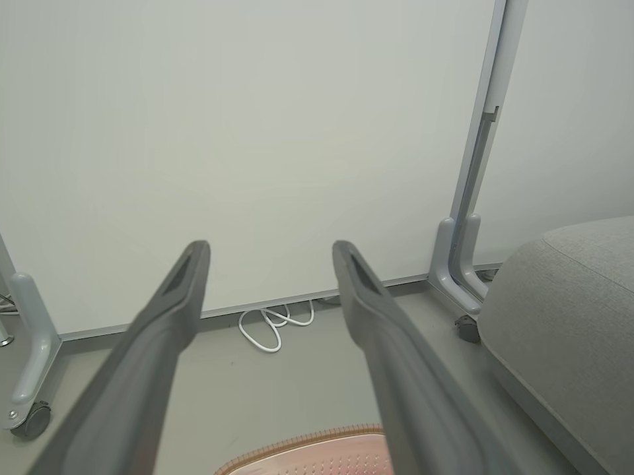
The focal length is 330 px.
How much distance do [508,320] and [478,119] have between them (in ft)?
1.404

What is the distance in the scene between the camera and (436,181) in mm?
767

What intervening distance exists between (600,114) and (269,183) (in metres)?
0.839

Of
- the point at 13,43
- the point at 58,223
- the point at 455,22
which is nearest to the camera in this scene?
the point at 13,43

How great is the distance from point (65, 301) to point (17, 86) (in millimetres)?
414

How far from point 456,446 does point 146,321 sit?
66 mm

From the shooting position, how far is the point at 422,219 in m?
0.808

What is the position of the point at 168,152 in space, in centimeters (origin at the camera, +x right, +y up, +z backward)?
(-26.7, 15.3, -54.9)

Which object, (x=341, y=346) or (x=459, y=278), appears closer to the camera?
(x=341, y=346)

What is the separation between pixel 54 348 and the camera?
0.612 metres

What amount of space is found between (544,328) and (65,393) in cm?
87.8

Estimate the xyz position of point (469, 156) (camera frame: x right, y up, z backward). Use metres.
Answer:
(0.347, 0.188, -0.766)

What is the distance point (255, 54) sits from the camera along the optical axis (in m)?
0.526

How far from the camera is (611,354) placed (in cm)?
42.7

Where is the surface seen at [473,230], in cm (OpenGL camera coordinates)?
(40.0, 1.9, -87.0)

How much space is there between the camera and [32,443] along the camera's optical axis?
510 mm

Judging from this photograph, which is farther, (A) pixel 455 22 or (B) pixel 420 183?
(B) pixel 420 183

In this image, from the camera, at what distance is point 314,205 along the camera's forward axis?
69.5cm

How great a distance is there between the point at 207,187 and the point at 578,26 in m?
0.849

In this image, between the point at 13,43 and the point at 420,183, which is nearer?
the point at 13,43

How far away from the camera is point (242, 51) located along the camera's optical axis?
51.7 cm

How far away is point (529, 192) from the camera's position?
879 mm

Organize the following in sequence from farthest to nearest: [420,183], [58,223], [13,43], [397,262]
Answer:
[397,262] > [420,183] > [58,223] > [13,43]
